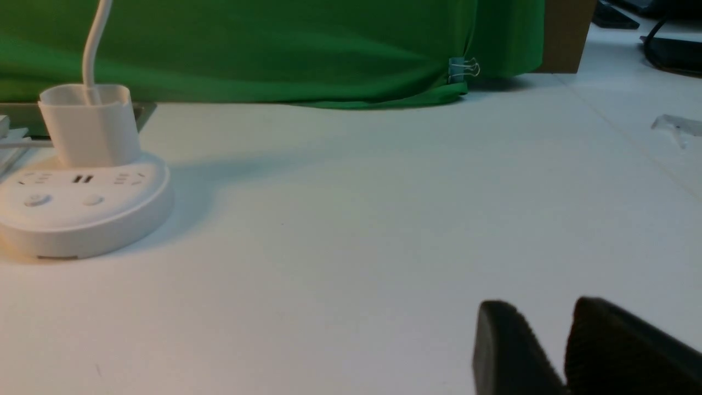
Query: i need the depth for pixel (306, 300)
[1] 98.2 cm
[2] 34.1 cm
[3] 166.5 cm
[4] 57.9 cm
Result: 2
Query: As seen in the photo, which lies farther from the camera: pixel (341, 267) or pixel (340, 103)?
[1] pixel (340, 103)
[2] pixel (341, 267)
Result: 1
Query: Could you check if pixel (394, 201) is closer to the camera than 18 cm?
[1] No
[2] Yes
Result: 1
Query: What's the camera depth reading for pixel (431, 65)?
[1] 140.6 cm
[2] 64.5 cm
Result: 2
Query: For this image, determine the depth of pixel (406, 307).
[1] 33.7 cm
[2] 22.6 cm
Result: 1
